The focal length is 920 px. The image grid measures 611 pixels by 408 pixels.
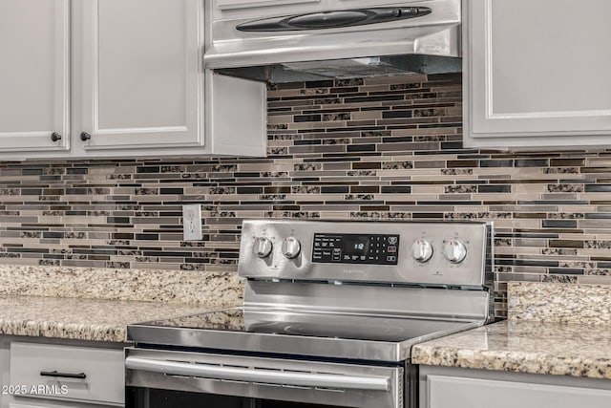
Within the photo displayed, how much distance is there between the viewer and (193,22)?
268 centimetres

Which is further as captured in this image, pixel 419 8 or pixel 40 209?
pixel 40 209

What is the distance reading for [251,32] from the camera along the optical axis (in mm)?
2588

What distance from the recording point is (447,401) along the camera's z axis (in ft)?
6.65

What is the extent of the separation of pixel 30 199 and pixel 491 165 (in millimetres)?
1672

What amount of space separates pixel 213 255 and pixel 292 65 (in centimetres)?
74

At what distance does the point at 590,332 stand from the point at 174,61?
138cm

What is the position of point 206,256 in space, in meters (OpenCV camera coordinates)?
(-0.32, 0.17, 3.01)

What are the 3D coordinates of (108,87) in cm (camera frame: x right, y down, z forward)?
(-60, -35, 281)

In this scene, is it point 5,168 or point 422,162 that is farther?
point 5,168

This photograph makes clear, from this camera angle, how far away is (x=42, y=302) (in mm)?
3021

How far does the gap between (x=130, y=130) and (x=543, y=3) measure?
1249 millimetres

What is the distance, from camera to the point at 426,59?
250 centimetres

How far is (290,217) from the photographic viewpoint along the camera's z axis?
9.45ft

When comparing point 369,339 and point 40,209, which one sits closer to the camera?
point 369,339

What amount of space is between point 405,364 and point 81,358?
3.03 ft

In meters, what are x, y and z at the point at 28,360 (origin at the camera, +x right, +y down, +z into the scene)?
(-0.76, 0.43, 2.54)

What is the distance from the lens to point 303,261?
2.70m

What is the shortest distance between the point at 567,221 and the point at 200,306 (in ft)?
3.83

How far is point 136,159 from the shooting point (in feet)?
9.95

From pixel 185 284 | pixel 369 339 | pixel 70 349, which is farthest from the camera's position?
pixel 185 284

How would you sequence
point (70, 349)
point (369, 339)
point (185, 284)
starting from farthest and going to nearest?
point (185, 284)
point (70, 349)
point (369, 339)

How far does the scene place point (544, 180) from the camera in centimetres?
253
